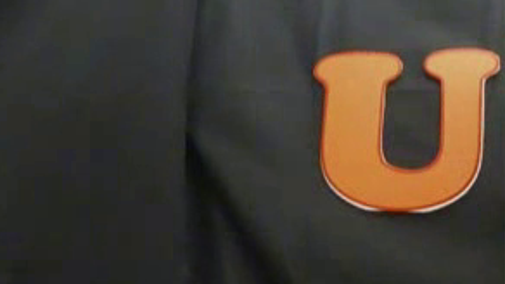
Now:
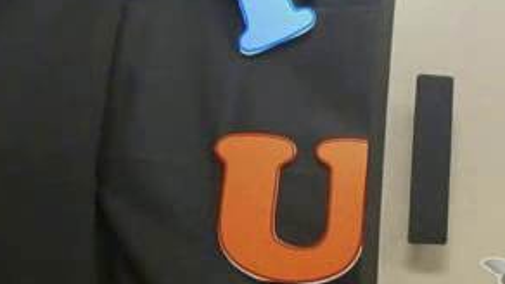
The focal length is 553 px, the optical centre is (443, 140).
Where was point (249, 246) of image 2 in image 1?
[355, 173]
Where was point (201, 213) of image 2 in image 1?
[301, 142]
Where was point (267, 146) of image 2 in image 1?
[370, 63]
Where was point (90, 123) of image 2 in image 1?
[177, 56]
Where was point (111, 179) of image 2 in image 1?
[202, 113]
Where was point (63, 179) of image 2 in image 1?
[148, 114]
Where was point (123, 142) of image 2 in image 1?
[214, 74]
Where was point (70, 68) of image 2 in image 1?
[152, 0]
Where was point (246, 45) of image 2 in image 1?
out of view
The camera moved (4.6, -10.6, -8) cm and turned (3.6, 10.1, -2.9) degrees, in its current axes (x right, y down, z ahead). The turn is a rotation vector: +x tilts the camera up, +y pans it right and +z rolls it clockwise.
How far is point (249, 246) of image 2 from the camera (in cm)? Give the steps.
Match in image 1: (355, 173)
Lens distortion: too large to triangulate
Depth ~ 88.6 cm
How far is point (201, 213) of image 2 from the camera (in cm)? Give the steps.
Match in image 1: (301, 142)
Lens distortion: too large to triangulate
Depth ~ 90.7 cm
